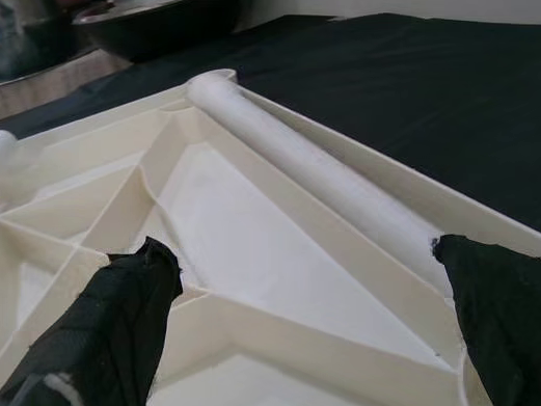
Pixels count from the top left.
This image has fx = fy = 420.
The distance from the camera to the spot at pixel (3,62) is 92 centimeters.
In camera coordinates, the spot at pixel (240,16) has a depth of 84 centimeters.
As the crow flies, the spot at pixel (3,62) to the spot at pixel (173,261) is 103 centimeters.
